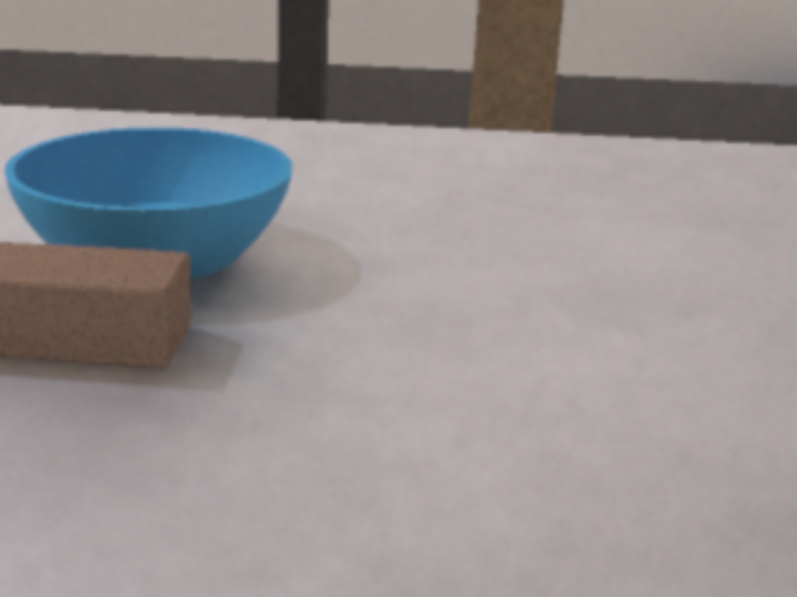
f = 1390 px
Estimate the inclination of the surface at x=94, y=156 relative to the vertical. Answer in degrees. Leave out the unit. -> 21
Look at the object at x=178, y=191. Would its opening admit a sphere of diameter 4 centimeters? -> Yep.
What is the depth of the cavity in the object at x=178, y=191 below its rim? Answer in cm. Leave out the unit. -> 2
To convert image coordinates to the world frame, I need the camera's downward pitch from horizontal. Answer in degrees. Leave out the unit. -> 22
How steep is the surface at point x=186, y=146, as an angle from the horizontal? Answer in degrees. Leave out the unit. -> 74
